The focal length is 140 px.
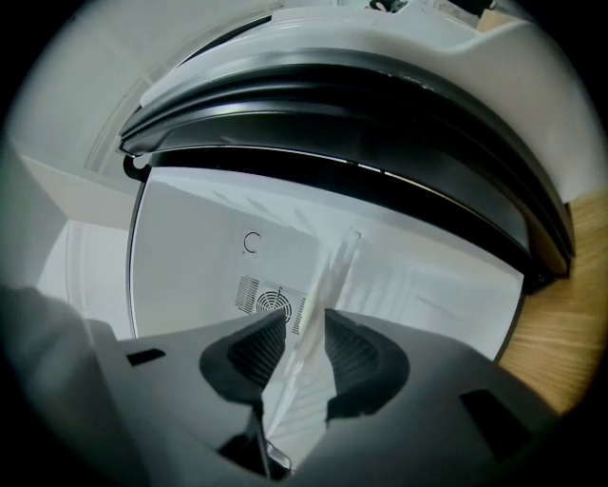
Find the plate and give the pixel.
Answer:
(328, 276)

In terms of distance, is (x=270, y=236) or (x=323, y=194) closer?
(x=323, y=194)

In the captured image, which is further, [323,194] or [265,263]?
[265,263]

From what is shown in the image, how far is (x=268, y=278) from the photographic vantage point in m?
0.293

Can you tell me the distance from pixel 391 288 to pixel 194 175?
0.332m

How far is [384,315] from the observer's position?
0.245 m

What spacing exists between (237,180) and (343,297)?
258mm

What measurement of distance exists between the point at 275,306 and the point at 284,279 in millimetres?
64

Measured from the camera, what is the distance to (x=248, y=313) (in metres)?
0.298

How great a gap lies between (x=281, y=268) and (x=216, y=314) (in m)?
0.198

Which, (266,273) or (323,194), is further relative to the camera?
(266,273)

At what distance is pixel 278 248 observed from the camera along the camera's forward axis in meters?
0.291

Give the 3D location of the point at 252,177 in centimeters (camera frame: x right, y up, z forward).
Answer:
(-3.4, 4.2, 8.5)

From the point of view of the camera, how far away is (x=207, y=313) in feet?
0.868

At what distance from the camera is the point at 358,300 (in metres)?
0.258

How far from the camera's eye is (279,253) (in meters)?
0.291

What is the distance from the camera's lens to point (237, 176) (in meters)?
0.087

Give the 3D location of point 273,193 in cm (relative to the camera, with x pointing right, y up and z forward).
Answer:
(-1.9, 3.0, 8.5)
